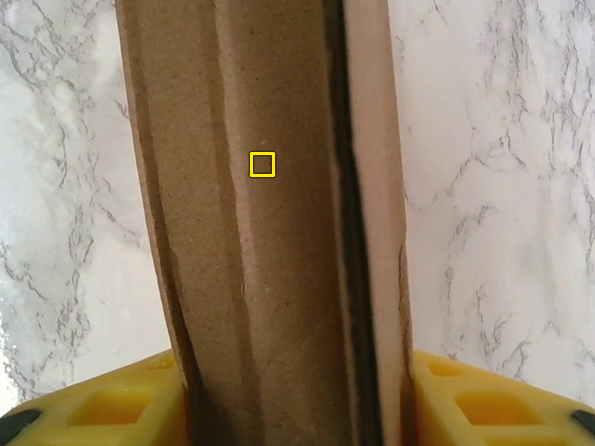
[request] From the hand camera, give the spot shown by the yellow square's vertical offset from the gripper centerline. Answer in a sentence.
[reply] In the tool frame, the up-or-down offset from the tool line to the spot shown by the yellow square is 0.052 m up.
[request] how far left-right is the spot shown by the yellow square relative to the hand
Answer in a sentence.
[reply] With respect to the gripper tips, the lateral displacement of the spot shown by the yellow square is 0.007 m left.
